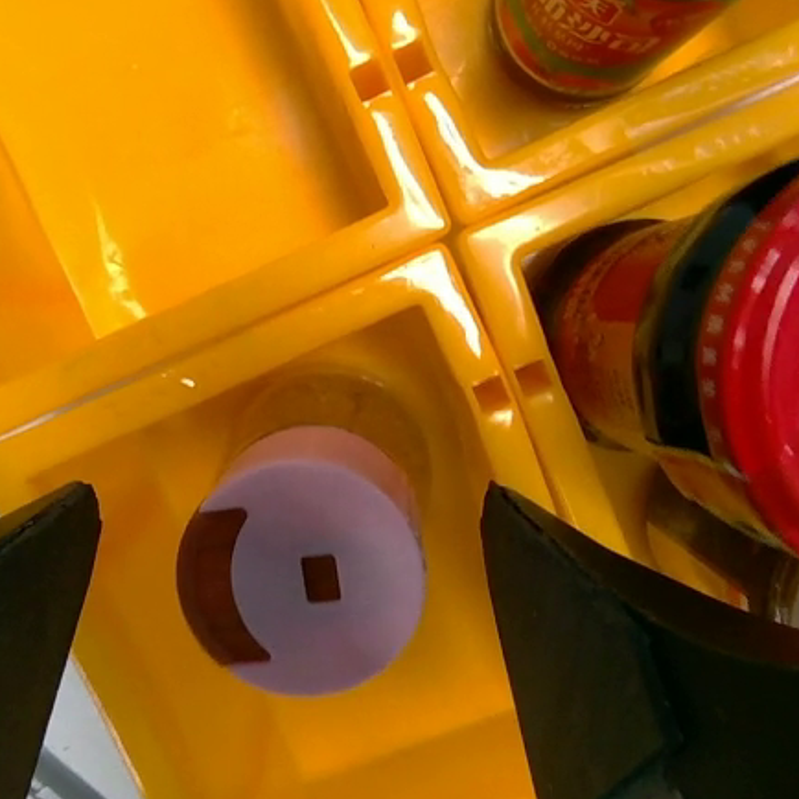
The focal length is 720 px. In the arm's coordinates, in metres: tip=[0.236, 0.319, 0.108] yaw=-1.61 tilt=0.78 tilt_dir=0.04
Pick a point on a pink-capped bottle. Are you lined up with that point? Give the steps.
Pink-capped bottle: pixel (319, 578)
Where the gripper would land if lowered straight down: (288, 501)
Offset right in the image ≈ 0.008 m
Offset up in the image ≈ -0.008 m
Image right, in the arm's axes = (cos(yaw), sin(yaw)) = (cos(-1.61), sin(-1.61)) = (-0.039, -0.999)
Image up, in the arm's axes = (-sin(yaw), cos(yaw)) = (0.999, -0.039)
Move = offset right * image right + offset up * image up = 0.008 * (-0.039, -0.999) + (-0.008) * (0.999, -0.039) = (-0.008, -0.008) m
New position = tip + move = (0.236, 0.319) + (-0.008, -0.008) = (0.228, 0.311) m
Distance to move = sqrt((-0.008)^2 + (-0.008)^2) = 0.011 m
Lined up (within 0.02 m)? 0.011 < 0.02, so yes
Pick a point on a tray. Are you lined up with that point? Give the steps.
Tray: pixel (188, 153)
Where the gripper would land if lowered straight down: (288, 501)
Offset right in the image ≈ -0.043 m
Offset up in the image ≈ 0.090 m
Image right, in the arm's axes = (cos(yaw), sin(yaw)) = (cos(-1.61), sin(-1.61)) = (-0.039, -0.999)
Image up, in the arm's axes = (-sin(yaw), cos(yaw)) = (0.999, -0.039)
Move = offset right * image right + offset up * image up = -0.043 * (-0.039, -0.999) + 0.090 * (0.999, -0.039) = (0.092, 0.039) m
New position = tip + move = (0.236, 0.319) + (0.092, 0.039) = (0.328, 0.358) m
Distance to move = sqrt(0.092^2 + 0.039^2) = 0.100 m
Lined up (within 0.02 m)? 0.100 >= 0.02, so no
